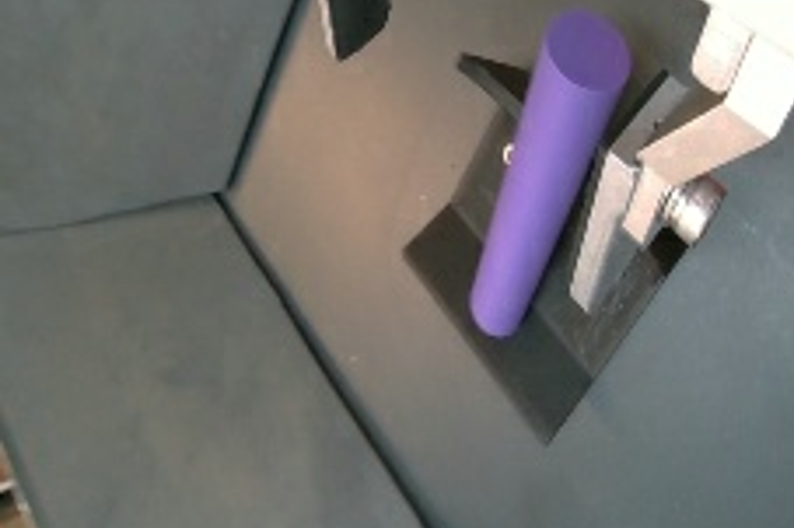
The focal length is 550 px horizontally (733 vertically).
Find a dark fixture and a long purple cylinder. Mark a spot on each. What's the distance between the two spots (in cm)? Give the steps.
Dark fixture: at (526, 372), depth ~ 31.1 cm
Long purple cylinder: at (543, 173), depth ~ 22.1 cm
Difference across the image ~ 7.7 cm
Depth difference = 31.1 - 22.1 = 9.0 cm
Straight-line distance = sqrt(difference across the image**2 + depth difference**2) = sqrt(7.7**2 + 9.0**2) = 11.8 cm
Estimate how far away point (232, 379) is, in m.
0.417
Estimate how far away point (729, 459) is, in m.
0.284
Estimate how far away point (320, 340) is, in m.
0.430
